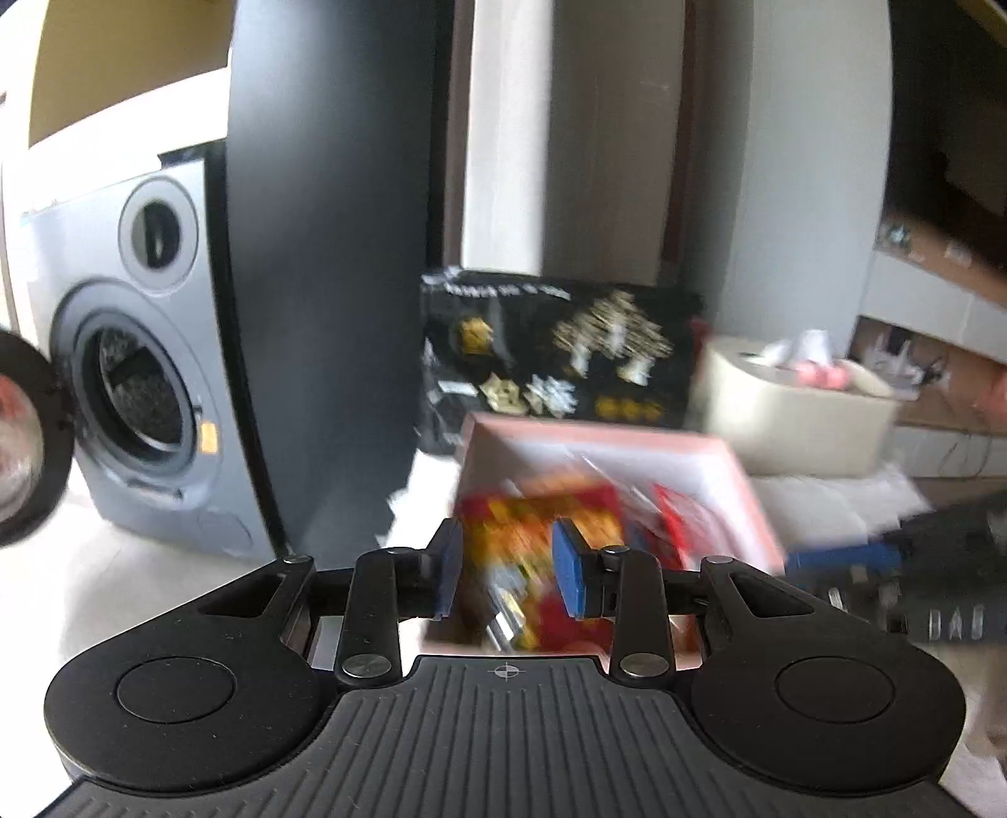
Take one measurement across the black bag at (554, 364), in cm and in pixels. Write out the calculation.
Actual size ≈ 23.6 cm
Edges: (422, 362), (694, 368)
Apparent size = √((694 − 422)² + (368 − 362)²) = 272 px
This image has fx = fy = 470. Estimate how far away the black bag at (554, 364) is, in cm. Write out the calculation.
Depth = focal length × actual size / apparent size = 470 × 23.6 / 272 = 40.8 cm
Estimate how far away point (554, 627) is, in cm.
21.2
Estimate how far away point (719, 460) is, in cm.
32.9
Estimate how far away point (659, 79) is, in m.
0.711
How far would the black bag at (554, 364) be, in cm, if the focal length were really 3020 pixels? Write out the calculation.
Depth = focal length × actual size / apparent size = 3020 × 23.6 / 272 = 262.0 cm
